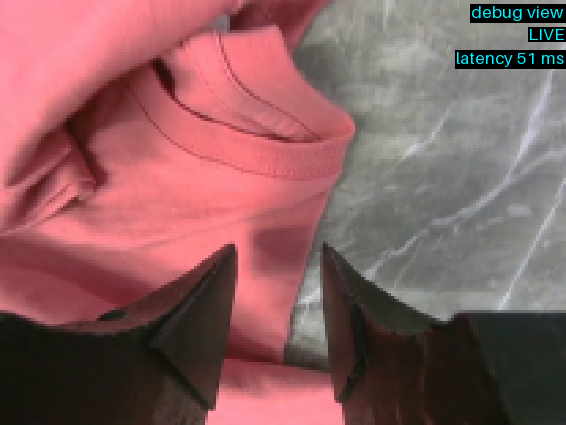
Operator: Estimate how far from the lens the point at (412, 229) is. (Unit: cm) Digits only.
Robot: 15.1
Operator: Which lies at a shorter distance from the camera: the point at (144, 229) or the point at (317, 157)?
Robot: point at (317, 157)
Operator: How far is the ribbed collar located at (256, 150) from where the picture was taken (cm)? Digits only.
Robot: 13.9
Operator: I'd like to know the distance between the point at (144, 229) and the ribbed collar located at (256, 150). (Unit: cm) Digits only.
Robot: 6.8
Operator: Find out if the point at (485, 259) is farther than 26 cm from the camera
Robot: no
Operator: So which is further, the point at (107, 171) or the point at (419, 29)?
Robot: point at (107, 171)
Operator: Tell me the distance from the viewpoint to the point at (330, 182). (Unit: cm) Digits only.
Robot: 14.3
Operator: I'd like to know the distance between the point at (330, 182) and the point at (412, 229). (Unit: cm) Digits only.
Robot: 4.2
